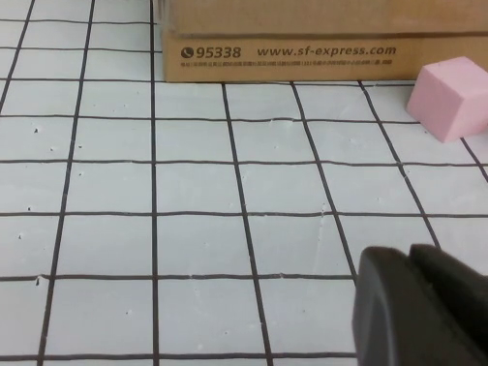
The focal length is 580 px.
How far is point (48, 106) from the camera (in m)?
0.384
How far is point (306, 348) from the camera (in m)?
0.260
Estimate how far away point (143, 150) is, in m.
0.355
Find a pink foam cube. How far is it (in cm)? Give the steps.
Pixel: (447, 102)
Endpoints: (447, 60), (447, 140)
Size in pixels = 140 - 60 = 80 px
Physical size: about 5.2 cm
Distance from the camera = focal length * physical size / size in pixels = 580 * 5.2 / 80 = 37.7 cm
